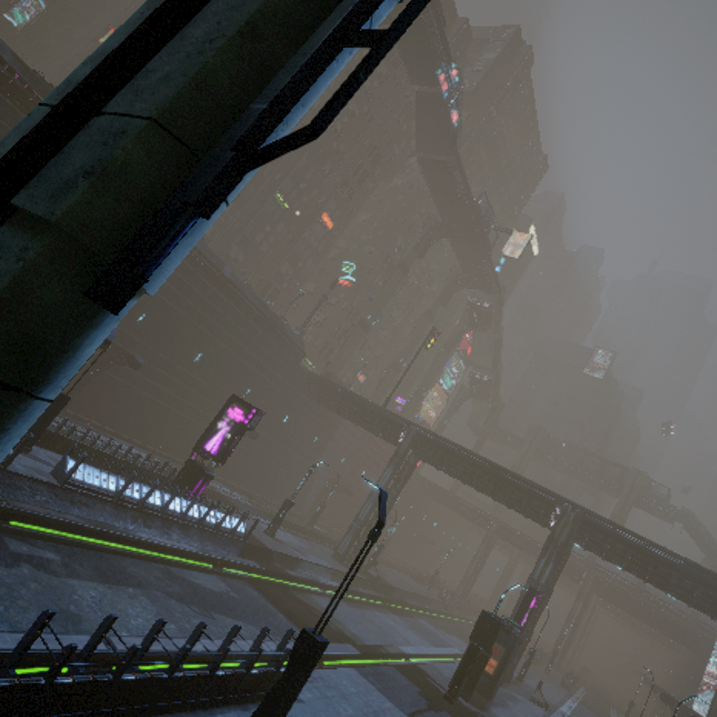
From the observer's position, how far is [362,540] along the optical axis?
40583mm

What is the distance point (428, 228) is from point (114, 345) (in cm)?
4070

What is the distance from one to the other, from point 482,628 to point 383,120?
5460 cm

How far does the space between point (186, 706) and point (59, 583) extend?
664 cm

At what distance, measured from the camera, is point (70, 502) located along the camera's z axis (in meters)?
18.7

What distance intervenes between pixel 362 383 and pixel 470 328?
18887 millimetres

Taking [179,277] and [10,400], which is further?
[179,277]

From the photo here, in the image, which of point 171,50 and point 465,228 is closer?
point 171,50

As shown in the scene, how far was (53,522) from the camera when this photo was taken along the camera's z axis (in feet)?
54.4

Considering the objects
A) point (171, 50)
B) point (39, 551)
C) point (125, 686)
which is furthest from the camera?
point (39, 551)

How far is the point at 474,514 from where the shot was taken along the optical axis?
68.8 meters

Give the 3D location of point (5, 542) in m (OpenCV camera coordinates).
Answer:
(-9.95, 5.25, 15.07)

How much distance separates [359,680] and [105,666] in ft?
29.1

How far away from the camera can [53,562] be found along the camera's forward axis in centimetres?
1550

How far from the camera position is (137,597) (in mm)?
16393

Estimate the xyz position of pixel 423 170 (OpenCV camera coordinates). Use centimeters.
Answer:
(756, -2104, 5462)

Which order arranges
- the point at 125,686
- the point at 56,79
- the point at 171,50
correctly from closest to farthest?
the point at 171,50
the point at 125,686
the point at 56,79

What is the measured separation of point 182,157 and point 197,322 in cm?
3561

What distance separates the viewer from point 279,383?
4551cm

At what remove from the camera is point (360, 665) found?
21687 mm

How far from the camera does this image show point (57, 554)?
16.1 meters

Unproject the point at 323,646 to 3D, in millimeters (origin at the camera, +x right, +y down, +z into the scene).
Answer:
(-646, 5838, 10037)
